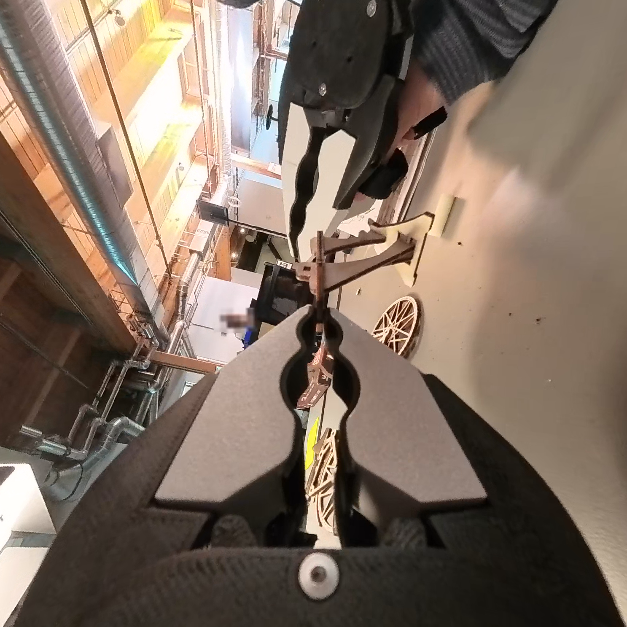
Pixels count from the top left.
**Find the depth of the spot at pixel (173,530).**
about 5.6 cm

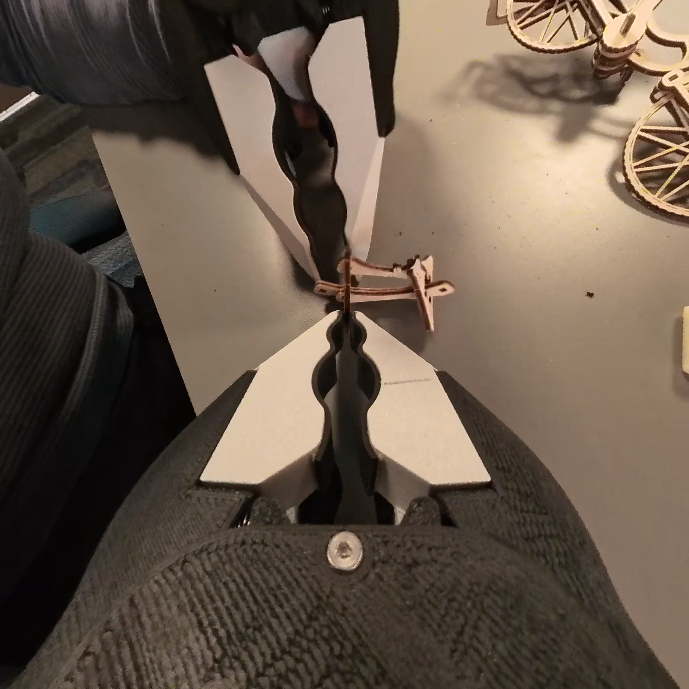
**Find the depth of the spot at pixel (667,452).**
about 11.3 cm

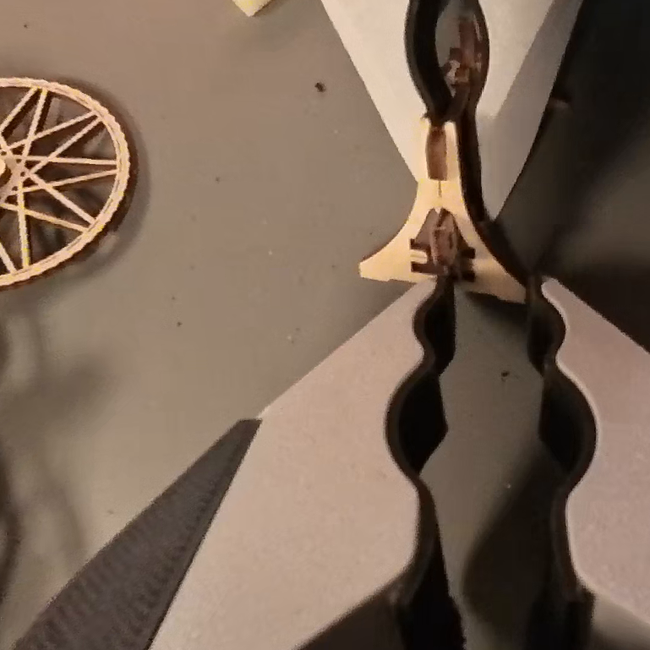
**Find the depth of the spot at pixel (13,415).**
about 19.0 cm

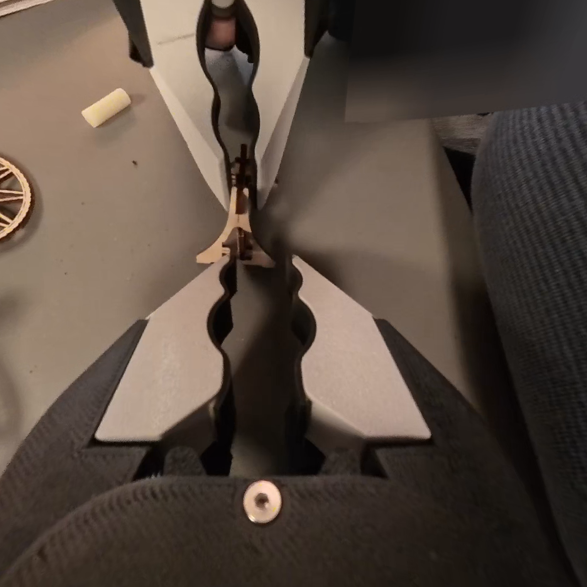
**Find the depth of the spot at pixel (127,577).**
about 4.1 cm

